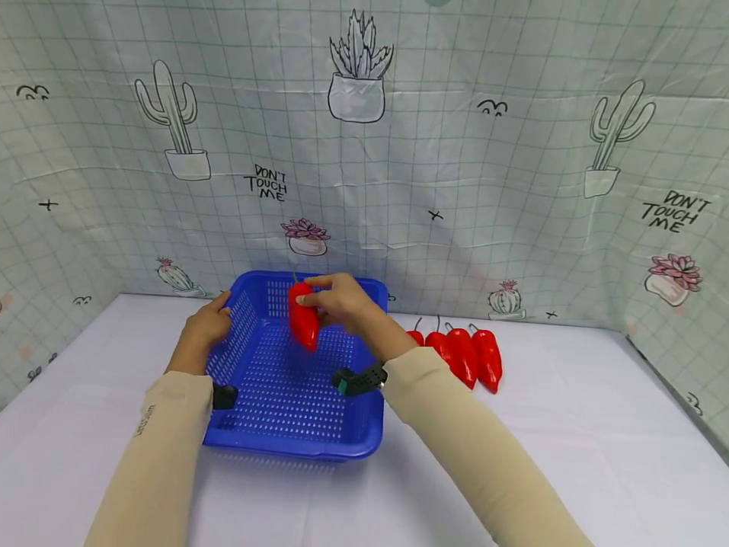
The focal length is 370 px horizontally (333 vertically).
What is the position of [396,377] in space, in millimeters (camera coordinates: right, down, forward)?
(32, 119, 385)

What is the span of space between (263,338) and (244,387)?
4.42 inches

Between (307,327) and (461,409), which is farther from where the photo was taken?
(307,327)

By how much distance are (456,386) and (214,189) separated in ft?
1.470

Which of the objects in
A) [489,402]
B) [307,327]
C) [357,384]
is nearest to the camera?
[357,384]

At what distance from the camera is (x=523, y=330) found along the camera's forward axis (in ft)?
2.373

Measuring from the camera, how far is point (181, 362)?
405 millimetres

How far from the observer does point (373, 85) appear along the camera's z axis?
0.451 meters

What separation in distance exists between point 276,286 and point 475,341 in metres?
0.367

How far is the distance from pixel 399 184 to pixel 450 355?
0.317 metres

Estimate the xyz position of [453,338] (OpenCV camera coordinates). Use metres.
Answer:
(0.152, 0.125, 0.651)

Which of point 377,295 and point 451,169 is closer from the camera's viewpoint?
point 451,169

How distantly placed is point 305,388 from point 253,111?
0.446 meters

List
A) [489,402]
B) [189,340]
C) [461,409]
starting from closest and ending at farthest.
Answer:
[461,409] → [189,340] → [489,402]

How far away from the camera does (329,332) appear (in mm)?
659

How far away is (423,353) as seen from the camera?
0.385 metres

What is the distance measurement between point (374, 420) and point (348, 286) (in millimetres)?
179

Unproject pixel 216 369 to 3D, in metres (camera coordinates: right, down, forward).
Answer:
(-0.217, 0.157, 0.529)

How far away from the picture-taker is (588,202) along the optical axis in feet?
1.881

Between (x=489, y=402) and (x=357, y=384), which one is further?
(x=489, y=402)

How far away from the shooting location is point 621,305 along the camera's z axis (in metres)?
0.683

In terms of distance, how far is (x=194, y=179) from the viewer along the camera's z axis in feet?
1.754

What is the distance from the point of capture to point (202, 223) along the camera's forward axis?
58.7cm
